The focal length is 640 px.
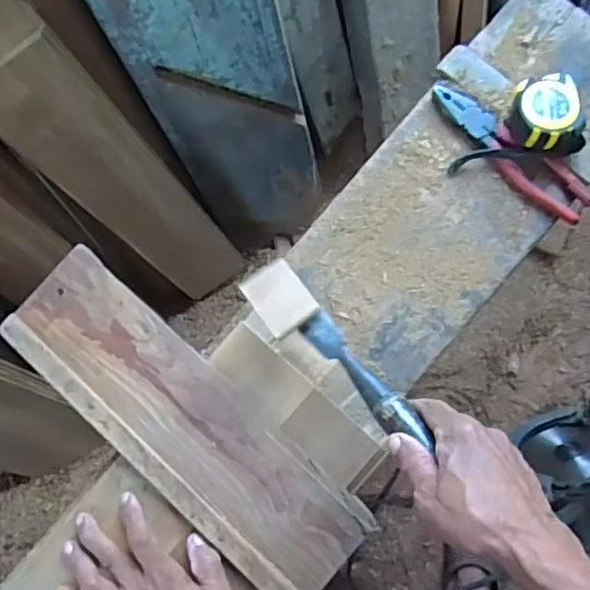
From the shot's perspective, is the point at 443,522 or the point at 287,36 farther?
the point at 287,36

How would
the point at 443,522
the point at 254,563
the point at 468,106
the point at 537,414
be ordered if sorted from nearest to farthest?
the point at 443,522
the point at 254,563
the point at 468,106
the point at 537,414

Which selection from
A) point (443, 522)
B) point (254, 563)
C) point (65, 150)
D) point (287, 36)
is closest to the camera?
point (443, 522)

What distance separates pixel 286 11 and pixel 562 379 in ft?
2.670

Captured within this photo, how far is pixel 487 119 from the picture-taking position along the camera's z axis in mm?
651

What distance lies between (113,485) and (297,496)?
17.8 centimetres

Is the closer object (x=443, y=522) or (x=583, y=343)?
(x=443, y=522)

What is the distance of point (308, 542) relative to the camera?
583 millimetres

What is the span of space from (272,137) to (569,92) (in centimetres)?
44.5

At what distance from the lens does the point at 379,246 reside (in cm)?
65.4

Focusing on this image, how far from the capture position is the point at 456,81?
0.661m

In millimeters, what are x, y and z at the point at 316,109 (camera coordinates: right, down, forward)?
(36, -305, 1051)

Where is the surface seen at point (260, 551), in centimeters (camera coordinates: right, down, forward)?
(-3.2, 23.5, 58.1)

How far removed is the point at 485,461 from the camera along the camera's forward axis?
17.28 inches

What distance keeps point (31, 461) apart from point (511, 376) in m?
0.888

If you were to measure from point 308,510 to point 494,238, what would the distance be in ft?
1.054

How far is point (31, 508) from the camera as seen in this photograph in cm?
108.1

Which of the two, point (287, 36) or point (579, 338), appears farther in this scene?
point (579, 338)

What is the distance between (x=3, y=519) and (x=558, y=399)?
101.4cm

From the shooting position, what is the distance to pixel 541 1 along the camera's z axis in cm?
66.8

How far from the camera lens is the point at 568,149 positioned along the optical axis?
621 millimetres

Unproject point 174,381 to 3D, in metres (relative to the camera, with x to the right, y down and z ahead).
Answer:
(-0.117, 0.084, 0.613)

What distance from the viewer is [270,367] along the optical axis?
0.610 m
